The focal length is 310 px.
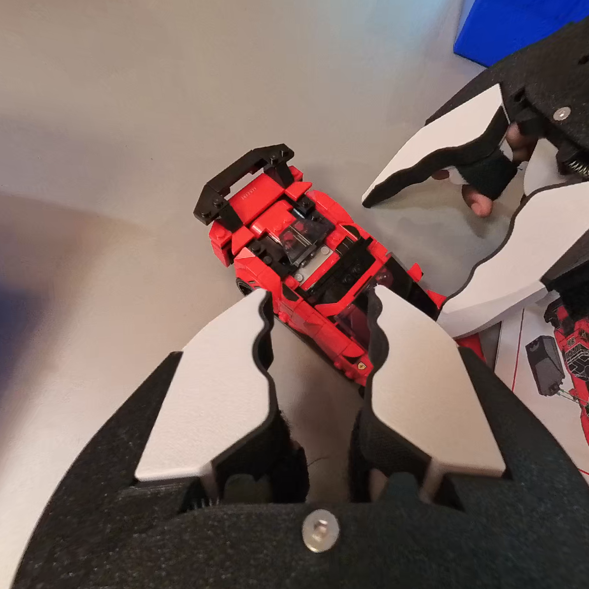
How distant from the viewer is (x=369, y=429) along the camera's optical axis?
7.1 cm

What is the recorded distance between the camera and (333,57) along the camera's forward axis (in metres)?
0.27

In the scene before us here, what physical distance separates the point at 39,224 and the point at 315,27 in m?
0.26

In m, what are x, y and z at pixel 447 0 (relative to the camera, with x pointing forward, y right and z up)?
(0.327, 0.159, 0.297)

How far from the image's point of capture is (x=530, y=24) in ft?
0.84

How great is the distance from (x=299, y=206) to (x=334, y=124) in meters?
0.11

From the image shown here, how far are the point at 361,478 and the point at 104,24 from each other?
0.34m

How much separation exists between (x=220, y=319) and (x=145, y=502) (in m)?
0.06

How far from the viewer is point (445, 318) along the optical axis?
14.7cm

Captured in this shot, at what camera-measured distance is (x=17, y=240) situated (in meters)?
0.18

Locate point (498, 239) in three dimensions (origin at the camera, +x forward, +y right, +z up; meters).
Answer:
(0.225, 0.155, 0.040)

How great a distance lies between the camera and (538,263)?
12.2cm

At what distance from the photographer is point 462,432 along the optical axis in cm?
6.4

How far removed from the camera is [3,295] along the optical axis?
6.76 inches

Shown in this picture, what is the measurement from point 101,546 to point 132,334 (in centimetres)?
13.2

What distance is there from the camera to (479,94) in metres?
0.16

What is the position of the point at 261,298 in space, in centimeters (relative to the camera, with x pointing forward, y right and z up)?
(12.0, -1.2, -0.2)

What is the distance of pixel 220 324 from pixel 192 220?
114 millimetres
